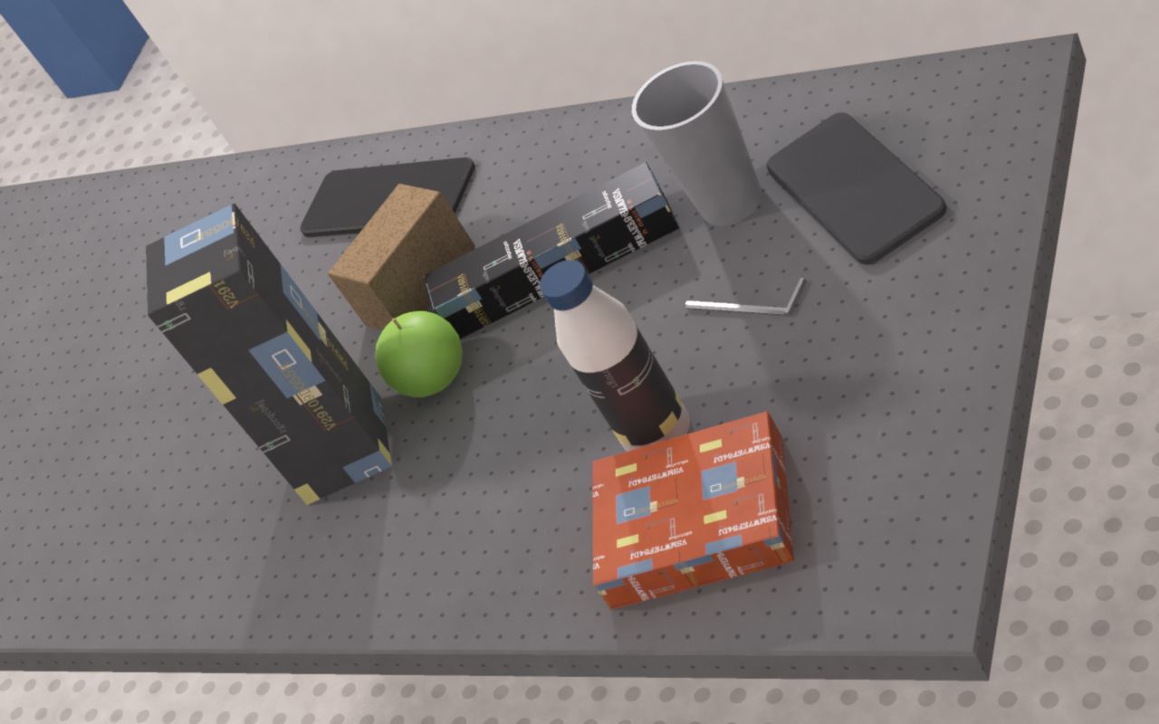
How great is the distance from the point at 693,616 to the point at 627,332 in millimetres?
180

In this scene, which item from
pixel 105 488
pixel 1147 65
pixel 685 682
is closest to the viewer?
pixel 105 488

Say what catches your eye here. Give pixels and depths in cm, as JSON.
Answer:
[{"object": "hex key", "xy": [752, 309], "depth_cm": 135.4}, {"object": "bottle", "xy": [612, 359], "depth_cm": 124.3}]

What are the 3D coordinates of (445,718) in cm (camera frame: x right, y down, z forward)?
(-13.9, 37.0, 208.4)

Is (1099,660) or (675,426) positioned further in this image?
(1099,660)

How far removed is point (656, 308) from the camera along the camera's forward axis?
1401 mm

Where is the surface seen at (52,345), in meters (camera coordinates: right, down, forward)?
(-0.441, -0.014, 1.679)

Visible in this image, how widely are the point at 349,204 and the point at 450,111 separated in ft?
1.598

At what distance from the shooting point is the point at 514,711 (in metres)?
2.052

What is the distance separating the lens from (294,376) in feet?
4.383

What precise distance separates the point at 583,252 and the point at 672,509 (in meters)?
0.272

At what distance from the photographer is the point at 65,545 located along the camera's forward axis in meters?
1.500

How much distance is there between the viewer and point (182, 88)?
3.139 meters

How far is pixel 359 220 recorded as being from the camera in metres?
1.600

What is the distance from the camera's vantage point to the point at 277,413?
4.444ft

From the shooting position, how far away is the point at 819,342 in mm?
1315

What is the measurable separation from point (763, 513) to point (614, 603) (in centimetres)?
11.1

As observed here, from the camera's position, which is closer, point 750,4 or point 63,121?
point 750,4
